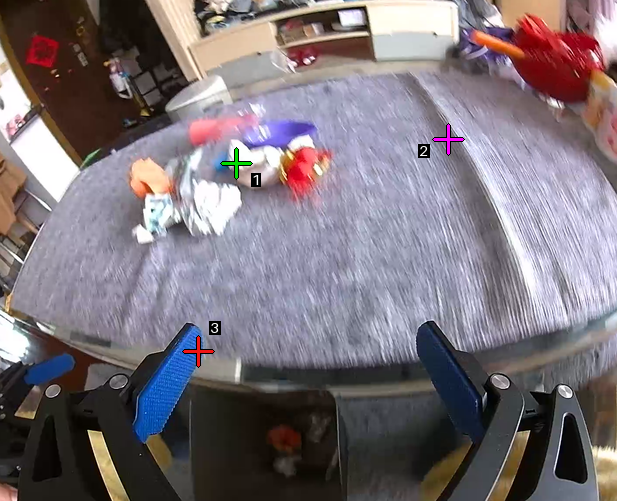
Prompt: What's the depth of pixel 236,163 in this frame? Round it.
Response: 20 centimeters

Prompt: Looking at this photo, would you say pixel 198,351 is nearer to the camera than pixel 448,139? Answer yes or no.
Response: yes

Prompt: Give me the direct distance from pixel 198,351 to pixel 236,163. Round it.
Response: 15 centimeters

